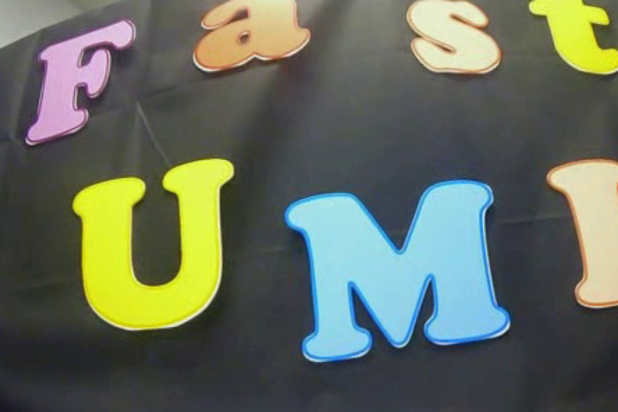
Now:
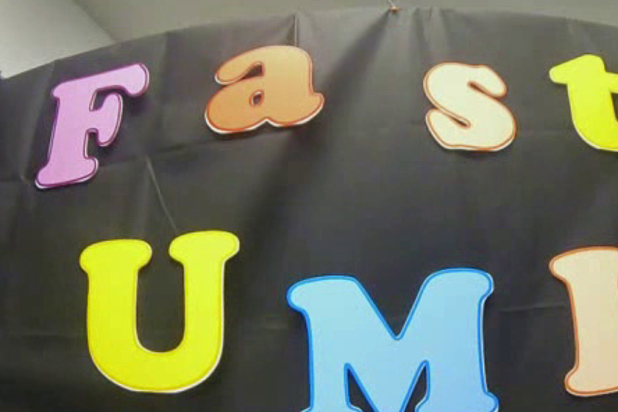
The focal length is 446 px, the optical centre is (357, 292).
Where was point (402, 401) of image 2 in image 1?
[411, 320]
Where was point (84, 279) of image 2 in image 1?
[77, 222]
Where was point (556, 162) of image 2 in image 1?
[543, 84]
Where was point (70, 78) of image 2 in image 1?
[57, 42]
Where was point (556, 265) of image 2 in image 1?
[553, 177]
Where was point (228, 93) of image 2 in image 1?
[216, 36]
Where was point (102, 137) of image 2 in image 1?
[91, 89]
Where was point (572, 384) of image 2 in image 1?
[583, 296]
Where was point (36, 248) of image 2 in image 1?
[28, 201]
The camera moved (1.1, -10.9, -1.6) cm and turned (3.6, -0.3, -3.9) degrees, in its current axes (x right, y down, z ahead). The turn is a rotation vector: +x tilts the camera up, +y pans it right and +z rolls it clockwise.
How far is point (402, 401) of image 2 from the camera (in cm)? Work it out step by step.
Match in image 1: (411, 320)
Lens distortion: too large to triangulate
Depth ≈ 75.6 cm
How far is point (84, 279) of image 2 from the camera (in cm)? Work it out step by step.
Match in image 1: (77, 222)
Lens distortion: too large to triangulate
Depth ≈ 71.7 cm
